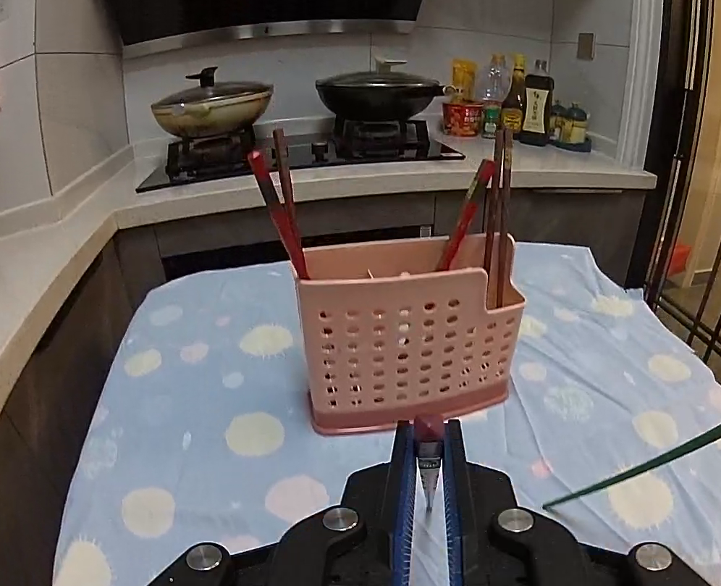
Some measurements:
Estimate the distance between the camera and the red chopstick @ 429,470.

0.115 metres.

Please estimate how far the pink perforated utensil holder @ 406,347 lies from the spotted blue tablecloth @ 196,427.

0.207 metres.

Of the lidded pan @ 211,104 and pixel 588,234, which sits deeper in the scene?

Pixel 588,234.

What depth does the camera see the spotted blue tablecloth @ 196,427 at?

0.377 metres.

What's the camera's distance to the pink perforated utensil holder @ 406,347?

0.337 metres.

So how far away from us is the black wok @ 384,90 in this picture?

0.981 metres.

Is pixel 507,532 or pixel 295,356 the nearer one?

Pixel 507,532.

If I'm looking through this camera, how far away is pixel 340,115?

1.110 metres.

